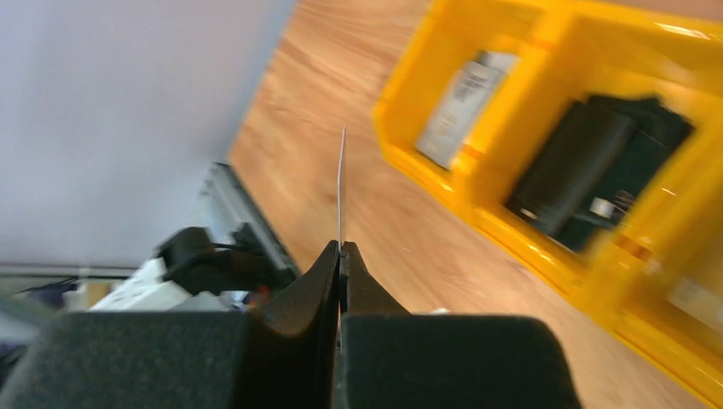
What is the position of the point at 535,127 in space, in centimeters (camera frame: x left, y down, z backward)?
(-14.2, -6.0, -29.3)

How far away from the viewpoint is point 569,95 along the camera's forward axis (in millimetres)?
293

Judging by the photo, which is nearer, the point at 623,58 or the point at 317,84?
the point at 623,58

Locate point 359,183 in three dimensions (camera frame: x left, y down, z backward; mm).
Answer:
(-2, -24, -473)

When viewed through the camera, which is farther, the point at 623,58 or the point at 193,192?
the point at 193,192

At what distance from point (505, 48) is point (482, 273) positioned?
0.717 feet

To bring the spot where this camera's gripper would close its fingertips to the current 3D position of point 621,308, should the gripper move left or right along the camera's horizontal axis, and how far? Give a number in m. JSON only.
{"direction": "right", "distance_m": 0.167}

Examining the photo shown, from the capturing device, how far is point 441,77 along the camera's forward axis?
374 mm

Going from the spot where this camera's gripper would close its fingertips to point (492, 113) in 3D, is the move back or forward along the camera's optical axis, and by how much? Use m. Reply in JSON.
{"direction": "forward", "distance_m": 0.124}

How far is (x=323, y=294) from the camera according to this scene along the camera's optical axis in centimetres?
9.0

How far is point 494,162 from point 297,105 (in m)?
0.401

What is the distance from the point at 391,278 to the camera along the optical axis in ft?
1.349

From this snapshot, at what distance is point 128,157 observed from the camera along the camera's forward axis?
27.06 inches

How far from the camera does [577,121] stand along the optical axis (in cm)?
28.8

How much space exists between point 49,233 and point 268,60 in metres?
0.526

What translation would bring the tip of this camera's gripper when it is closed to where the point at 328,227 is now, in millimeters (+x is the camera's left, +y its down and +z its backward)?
(34, 14, -351)

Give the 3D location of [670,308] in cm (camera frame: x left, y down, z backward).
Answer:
(-19.9, 6.8, -23.1)

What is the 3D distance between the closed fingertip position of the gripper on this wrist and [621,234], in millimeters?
164

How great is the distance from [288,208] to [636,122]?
0.443 m

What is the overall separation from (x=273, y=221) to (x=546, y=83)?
17.55 inches

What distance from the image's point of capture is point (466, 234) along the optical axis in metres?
0.357

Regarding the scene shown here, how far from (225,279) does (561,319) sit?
413 mm

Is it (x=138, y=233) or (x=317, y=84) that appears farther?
(x=138, y=233)

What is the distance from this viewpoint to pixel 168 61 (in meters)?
0.639

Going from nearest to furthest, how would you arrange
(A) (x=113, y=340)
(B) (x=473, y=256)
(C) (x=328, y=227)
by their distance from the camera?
(A) (x=113, y=340) → (B) (x=473, y=256) → (C) (x=328, y=227)

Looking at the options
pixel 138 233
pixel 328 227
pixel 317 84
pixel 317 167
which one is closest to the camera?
pixel 328 227

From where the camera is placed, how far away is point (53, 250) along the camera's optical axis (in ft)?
2.291
